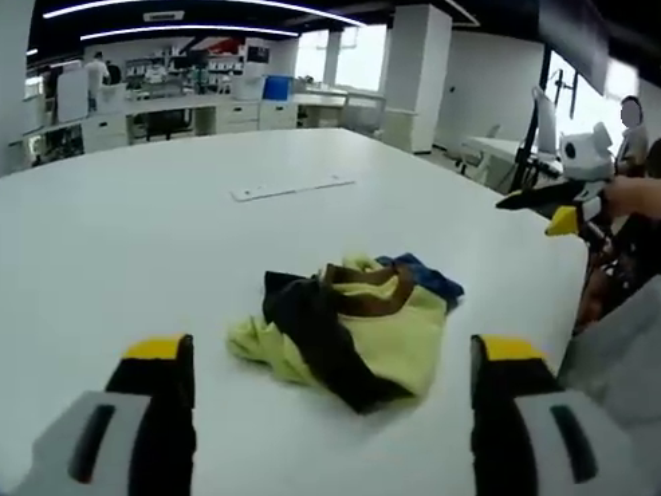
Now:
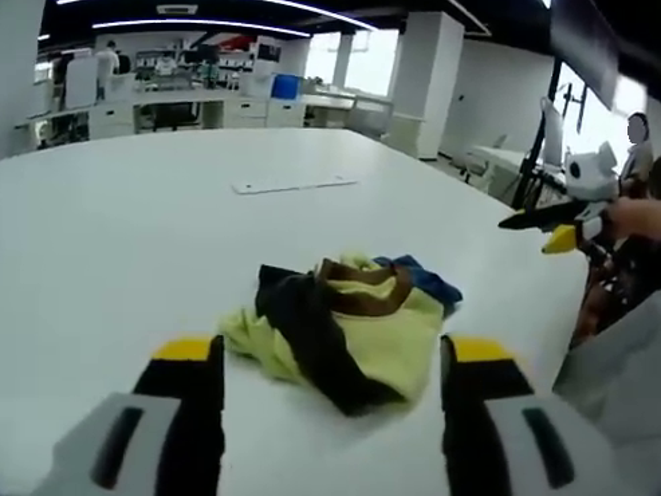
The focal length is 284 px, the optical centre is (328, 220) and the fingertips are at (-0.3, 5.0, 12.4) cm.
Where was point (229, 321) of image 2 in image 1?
[239, 329]
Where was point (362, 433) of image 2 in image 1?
[373, 429]
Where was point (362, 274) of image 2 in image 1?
[365, 275]
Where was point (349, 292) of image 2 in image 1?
[353, 294]
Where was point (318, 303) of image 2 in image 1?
[323, 306]
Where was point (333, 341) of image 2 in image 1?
[341, 343]
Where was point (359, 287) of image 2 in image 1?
[363, 288]
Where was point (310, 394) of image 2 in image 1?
[321, 395]
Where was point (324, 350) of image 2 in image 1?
[332, 351]
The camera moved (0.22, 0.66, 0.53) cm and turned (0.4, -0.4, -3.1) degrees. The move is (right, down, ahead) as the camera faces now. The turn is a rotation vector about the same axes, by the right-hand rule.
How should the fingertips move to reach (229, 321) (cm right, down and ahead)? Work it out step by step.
In image 1: (239, 329)
Lens distortion: small
With the camera's turn undone = (239, 329) rotated by (-0.4, 0.4, 3.1) degrees = (235, 326)
Shift in x = 235 - 229 = 6 px, too small to triangulate
Estimated depth ≈ 23.3 cm
Right of the camera ≈ -8.9 cm
Down from the camera ≈ 9.1 cm
Offset = (right, down, depth) - fingertips = (-8.9, 9.1, 23.3) - (-0.3, 5.0, 12.4) = (-8.6, 4.1, 10.9) cm
Would closing now pinch that exact spot? no
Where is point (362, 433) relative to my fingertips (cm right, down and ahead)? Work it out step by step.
In image 1: (373, 429)
Lens distortion: too large to triangulate
Estimated depth ≈ 18.1 cm
Right of the camera ≈ 2.8 cm
Down from the camera ≈ 17.3 cm
Offset = (right, down, depth) - fingertips = (2.8, 17.3, 18.1) - (-0.3, 5.0, 12.4) = (3.1, 12.3, 5.7) cm
Would closing now pinch that exact spot? no
